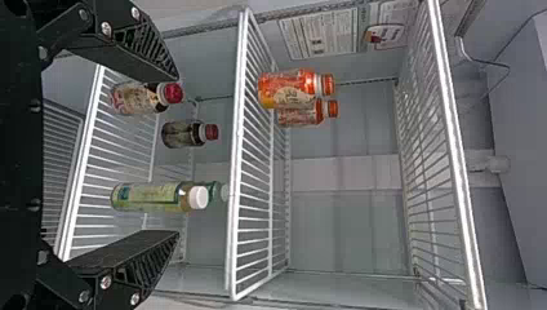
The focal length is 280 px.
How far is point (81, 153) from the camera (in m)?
0.468
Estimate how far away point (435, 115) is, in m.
0.406
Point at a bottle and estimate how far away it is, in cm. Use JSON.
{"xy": [173, 196], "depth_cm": 48.6}
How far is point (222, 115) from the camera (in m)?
0.817
